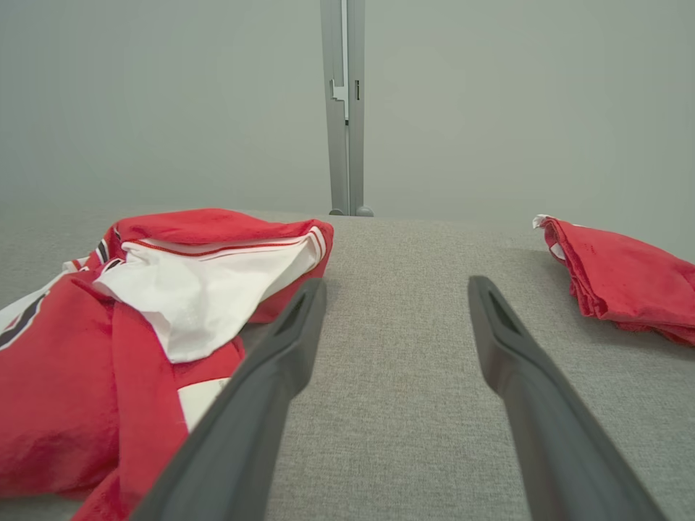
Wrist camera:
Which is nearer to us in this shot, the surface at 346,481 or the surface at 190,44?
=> surface at 346,481
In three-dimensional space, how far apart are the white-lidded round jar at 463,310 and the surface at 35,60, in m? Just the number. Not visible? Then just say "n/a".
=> n/a
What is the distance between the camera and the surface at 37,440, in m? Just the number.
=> 0.155
